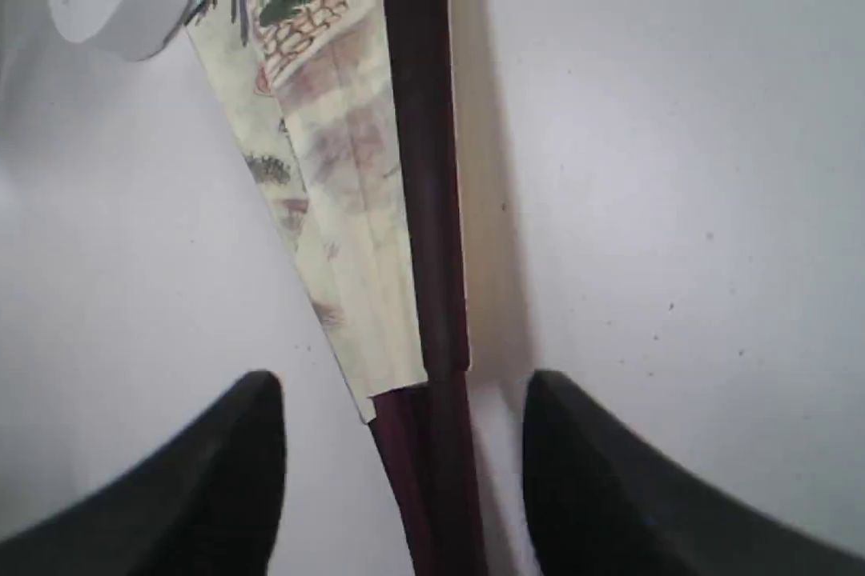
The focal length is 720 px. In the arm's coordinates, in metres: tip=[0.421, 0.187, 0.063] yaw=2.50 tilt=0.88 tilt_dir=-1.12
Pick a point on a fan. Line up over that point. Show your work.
Fan: pixel (353, 201)
Spot straight below the gripper: (630, 381)
Gap right in the picture ≈ -0.078 m
Gap up in the picture ≈ 0.046 m
Picture right, in the arm's axes = (cos(yaw), sin(yaw)) = (cos(2.50), sin(2.50)) = (-0.801, 0.598)
Picture up, in the arm's axes = (-sin(yaw), cos(yaw)) = (-0.598, -0.801)
Move = gap right * picture right + gap up * picture up = -0.078 * (-0.801, 0.598) + 0.046 * (-0.598, -0.801) = (0.035, -0.083) m
Goal = tip + move = (0.421, 0.187) + (0.035, -0.083) = (0.456, 0.104) m
Distance to move = sqrt(0.035^2 + (-0.083)^2) = 0.090 m
Lined up before moving (within 0.02 m)? 0.090 >= 0.02, so no
